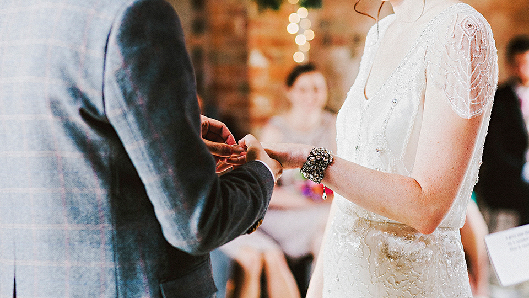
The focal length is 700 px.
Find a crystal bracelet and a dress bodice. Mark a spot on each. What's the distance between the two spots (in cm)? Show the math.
Crystal bracelet: pixel (317, 165), depth ≈ 121.1 cm
Dress bodice: pixel (404, 99), depth ≈ 122.1 cm
Gap in the image plane ≈ 19.2 cm
Depth gap = 122.1 − 121.1 = 1.0 cm
Straight-line distance = √(gap in the image plane² + depth gap²) = √(19.2² + 1.0²) = 19.2 cm
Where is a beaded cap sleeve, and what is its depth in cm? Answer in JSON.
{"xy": [464, 62], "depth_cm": 113.9}
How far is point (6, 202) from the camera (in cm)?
104.4
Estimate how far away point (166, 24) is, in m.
0.986
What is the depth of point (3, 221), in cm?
105.3
